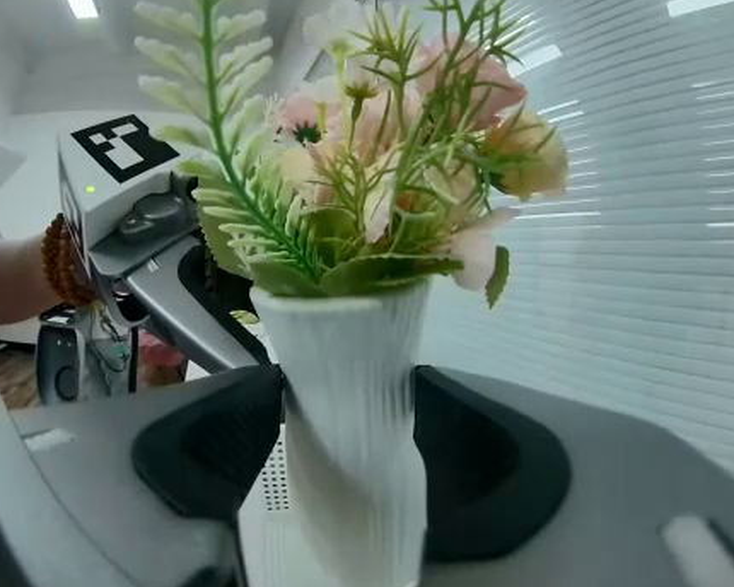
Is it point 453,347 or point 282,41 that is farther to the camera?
point 282,41

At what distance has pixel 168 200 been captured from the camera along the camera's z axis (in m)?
0.129

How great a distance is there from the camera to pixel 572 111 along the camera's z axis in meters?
0.304

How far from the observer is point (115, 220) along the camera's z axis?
112 millimetres

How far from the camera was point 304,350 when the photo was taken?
0.086 metres

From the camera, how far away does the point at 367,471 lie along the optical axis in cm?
10.0

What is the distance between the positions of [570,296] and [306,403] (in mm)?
474

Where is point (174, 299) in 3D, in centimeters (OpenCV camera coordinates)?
(-10.1, 0.7, 11.8)

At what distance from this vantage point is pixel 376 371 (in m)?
0.089

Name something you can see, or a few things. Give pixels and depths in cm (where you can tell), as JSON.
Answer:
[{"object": "white ribbed vase", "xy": [333, 359], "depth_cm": 8.5}, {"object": "flowers", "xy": [396, 147]}]

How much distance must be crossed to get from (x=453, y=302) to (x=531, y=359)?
217 mm

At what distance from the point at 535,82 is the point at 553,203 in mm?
238

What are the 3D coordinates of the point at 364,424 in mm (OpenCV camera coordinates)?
(-1, 48, 93)

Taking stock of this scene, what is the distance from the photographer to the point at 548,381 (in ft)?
1.435

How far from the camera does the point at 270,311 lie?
0.273 ft

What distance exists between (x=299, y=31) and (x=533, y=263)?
259.7 centimetres

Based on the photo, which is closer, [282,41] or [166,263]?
[166,263]

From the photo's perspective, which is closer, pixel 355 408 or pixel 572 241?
pixel 355 408
